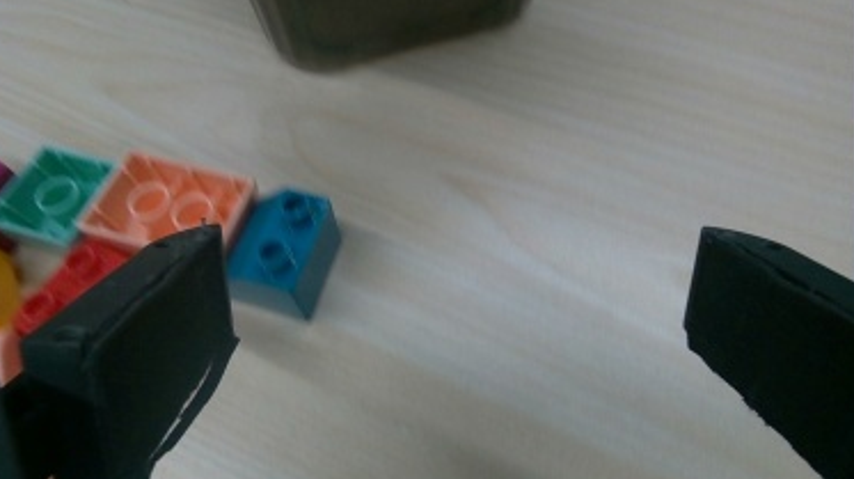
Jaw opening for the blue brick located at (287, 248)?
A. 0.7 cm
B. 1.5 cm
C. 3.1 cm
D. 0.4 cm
C.
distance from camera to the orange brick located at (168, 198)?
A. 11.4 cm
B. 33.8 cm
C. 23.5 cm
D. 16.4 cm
D.
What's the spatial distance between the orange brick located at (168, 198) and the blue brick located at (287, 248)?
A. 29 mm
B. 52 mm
B.
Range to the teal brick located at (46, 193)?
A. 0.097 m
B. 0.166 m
B.
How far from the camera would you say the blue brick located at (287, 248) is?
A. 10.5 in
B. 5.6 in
B.
